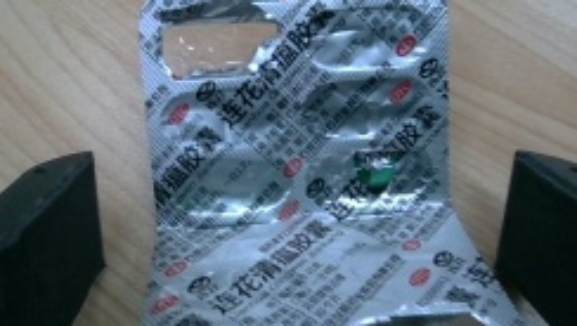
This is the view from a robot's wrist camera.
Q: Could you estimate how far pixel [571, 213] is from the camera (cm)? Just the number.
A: 7.6
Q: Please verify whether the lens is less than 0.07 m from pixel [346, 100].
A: No
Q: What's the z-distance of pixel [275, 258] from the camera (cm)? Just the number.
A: 9.0
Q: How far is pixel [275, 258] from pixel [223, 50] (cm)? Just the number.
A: 3.9
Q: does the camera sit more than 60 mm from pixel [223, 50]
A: Yes
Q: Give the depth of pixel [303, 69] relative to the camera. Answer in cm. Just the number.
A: 9.5
